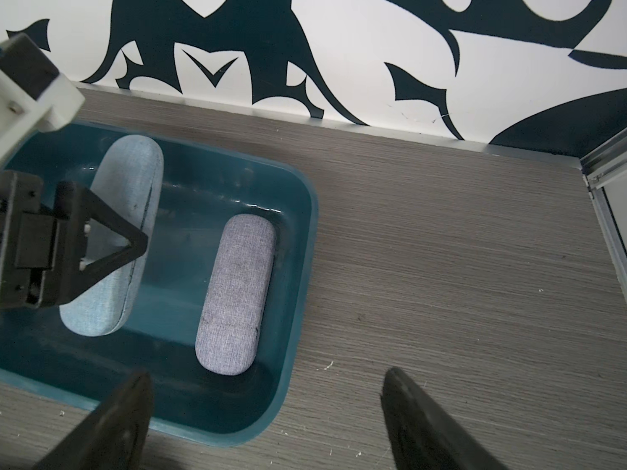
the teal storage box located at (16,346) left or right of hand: Left.
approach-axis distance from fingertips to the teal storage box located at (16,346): 136 mm.
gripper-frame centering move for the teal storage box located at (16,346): Left 258 mm / down 145 mm.
